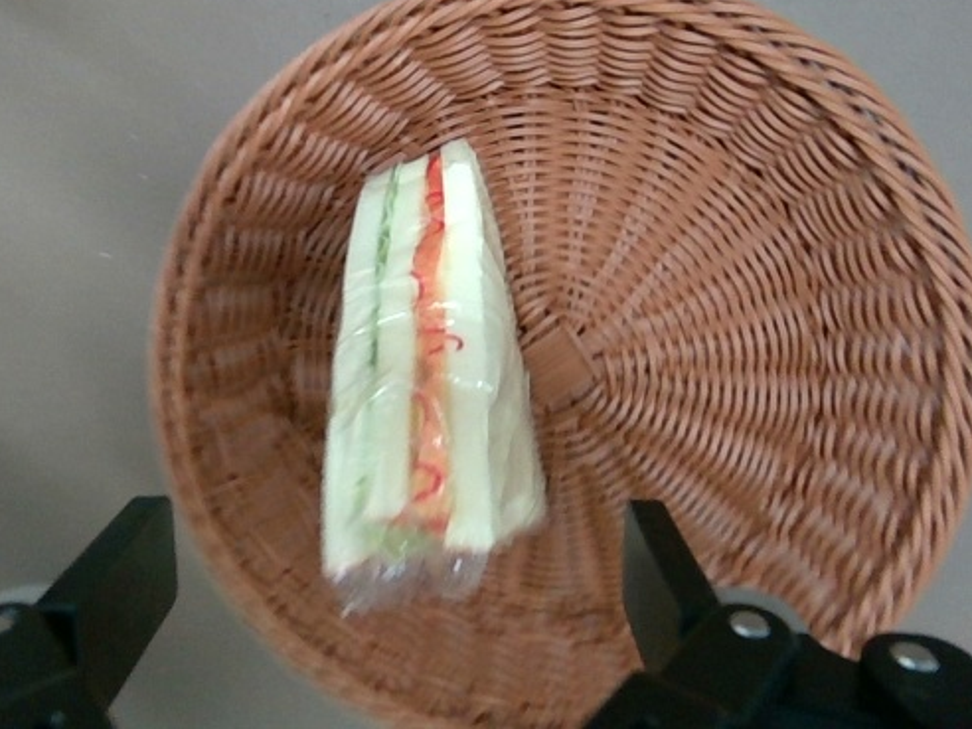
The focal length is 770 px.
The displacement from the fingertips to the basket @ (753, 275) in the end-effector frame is 0.13 metres right, 0.03 metres up and 0.14 metres forward.
